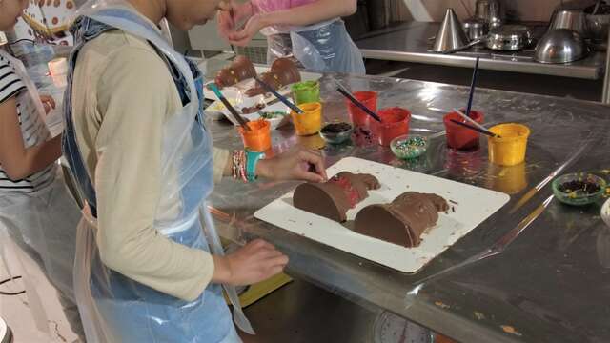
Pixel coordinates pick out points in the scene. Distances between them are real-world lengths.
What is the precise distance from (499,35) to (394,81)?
3.36ft

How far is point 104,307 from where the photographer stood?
1.04m

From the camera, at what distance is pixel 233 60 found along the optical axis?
99.0 inches

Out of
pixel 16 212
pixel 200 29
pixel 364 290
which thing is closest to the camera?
pixel 364 290

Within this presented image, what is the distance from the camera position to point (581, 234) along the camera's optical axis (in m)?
0.98

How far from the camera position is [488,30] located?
288cm

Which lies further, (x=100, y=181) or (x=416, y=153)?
(x=416, y=153)

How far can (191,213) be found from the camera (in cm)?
100

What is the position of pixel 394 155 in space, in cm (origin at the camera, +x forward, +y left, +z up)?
(141, -23, 4)

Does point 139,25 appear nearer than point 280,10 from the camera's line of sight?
Yes

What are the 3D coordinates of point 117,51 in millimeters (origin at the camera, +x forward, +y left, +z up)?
(787, 275, 176)

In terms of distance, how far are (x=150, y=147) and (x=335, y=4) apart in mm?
1492

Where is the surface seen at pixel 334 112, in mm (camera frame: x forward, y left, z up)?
(1781, -97, 195)

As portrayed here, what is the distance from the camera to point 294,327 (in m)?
1.58

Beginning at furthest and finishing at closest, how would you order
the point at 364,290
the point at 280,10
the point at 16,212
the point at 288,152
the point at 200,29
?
the point at 200,29, the point at 280,10, the point at 16,212, the point at 288,152, the point at 364,290

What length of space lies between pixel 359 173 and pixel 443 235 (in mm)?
316

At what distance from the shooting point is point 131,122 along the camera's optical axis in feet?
2.47

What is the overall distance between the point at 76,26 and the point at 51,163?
69 centimetres

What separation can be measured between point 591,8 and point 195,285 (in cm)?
254

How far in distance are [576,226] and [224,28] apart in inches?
61.6

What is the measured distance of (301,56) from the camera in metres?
2.32

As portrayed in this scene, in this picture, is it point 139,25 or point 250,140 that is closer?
point 139,25

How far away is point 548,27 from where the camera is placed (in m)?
2.83
